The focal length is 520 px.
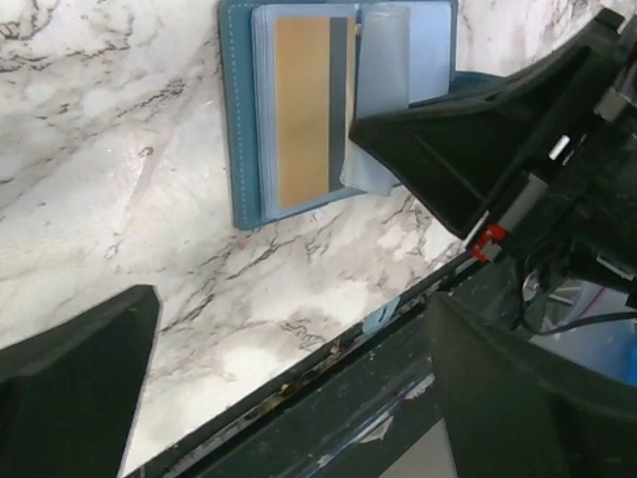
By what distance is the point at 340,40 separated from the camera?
244mm

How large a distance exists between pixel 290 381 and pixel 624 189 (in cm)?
21.0

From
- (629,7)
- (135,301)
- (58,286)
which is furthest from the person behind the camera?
(629,7)

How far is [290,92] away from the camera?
0.234 metres

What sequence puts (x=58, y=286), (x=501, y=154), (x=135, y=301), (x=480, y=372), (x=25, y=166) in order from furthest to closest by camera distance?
(x=501, y=154) → (x=58, y=286) → (x=25, y=166) → (x=135, y=301) → (x=480, y=372)

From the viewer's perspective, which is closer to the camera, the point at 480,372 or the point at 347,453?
the point at 480,372

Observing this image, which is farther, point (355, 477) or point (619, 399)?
point (355, 477)

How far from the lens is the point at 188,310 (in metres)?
0.247

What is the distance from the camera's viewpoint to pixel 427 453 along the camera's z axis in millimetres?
454

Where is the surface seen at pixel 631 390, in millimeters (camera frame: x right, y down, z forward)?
(49, 24, 81)

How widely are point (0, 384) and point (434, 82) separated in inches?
10.92

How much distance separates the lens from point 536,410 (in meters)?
0.079

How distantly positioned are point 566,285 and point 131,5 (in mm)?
514

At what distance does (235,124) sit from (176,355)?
0.115 meters

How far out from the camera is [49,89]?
180 millimetres

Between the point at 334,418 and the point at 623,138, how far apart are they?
0.834ft

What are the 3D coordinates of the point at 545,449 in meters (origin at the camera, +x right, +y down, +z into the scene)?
(0.034, 0.031, 0.076)

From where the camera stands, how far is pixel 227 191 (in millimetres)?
241

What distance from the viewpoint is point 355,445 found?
1.220 ft

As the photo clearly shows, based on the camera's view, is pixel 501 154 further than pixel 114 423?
Yes

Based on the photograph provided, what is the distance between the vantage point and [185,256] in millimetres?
237

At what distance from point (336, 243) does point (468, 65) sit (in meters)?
0.148

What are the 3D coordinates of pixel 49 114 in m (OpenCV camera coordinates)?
(-0.097, -0.045, 0.182)
